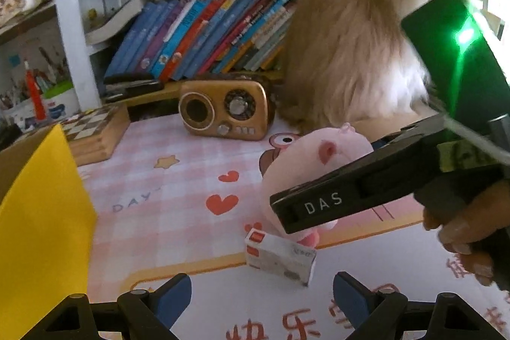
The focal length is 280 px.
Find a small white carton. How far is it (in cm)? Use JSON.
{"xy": [281, 258], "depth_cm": 19.8}
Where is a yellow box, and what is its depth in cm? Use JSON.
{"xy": [33, 213], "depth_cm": 14.6}
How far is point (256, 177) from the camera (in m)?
0.32
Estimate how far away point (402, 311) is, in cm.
8.0
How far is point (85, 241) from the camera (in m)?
0.23
